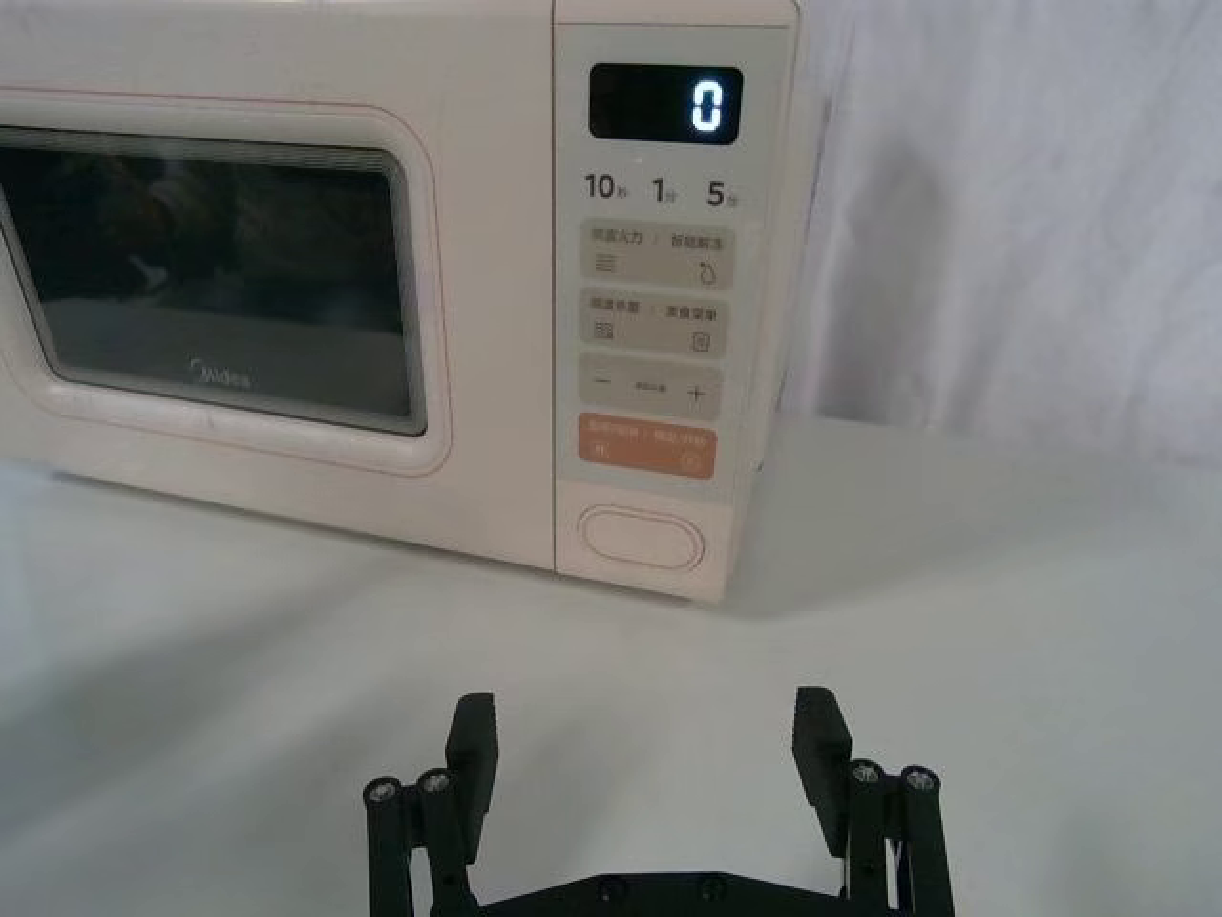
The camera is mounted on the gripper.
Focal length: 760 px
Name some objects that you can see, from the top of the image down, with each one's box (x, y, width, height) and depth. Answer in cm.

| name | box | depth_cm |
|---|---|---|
| white microwave oven | [0, 0, 823, 600] | 30.2 |
| white curtain | [783, 0, 439, 464] | 54.9 |

